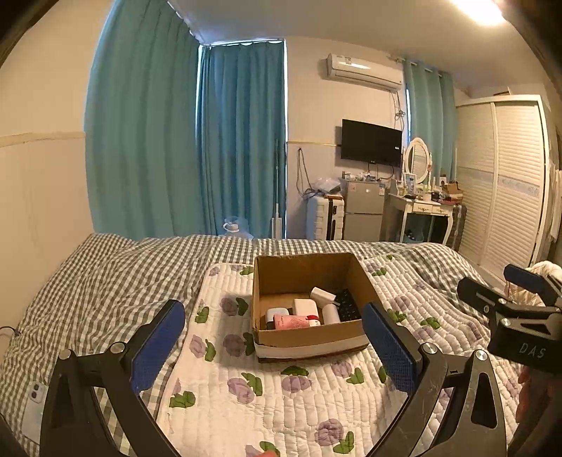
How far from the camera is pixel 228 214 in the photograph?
2403 millimetres

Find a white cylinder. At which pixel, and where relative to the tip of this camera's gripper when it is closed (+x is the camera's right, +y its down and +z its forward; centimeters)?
(330, 313), offset (11.4, 11.2, 27.6)

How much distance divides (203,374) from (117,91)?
1318 mm

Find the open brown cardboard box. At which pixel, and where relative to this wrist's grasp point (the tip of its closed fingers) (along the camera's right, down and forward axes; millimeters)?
[310,338], offset (57, 116, 176)

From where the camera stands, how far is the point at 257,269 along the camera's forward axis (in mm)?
445

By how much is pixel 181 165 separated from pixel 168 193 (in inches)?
13.97

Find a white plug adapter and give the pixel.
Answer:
(321, 294)

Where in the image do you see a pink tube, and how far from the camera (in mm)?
(293,321), 374 mm

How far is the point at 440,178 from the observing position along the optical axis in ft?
6.562

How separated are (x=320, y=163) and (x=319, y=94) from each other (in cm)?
79.6

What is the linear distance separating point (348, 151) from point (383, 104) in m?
0.801

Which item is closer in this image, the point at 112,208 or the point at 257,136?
the point at 112,208

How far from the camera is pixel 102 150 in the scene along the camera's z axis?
74.4 cm

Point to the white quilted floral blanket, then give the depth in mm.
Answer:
(281,393), 270 mm

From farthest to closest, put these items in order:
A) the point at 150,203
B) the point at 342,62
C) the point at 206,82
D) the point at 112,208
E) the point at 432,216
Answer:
the point at 432,216 > the point at 206,82 > the point at 342,62 > the point at 150,203 > the point at 112,208

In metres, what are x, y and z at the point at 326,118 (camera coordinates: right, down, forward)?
(0.556, -1.294, 1.986)

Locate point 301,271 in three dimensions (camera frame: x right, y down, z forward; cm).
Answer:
(6.1, 6.8, 47.3)

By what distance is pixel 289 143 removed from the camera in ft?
6.905

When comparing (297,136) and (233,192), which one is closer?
(297,136)

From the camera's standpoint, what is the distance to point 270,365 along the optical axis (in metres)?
0.337

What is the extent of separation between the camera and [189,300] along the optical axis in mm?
403

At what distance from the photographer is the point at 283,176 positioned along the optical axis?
223.6 centimetres

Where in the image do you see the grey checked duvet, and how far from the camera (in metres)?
(105,281), 0.381 metres
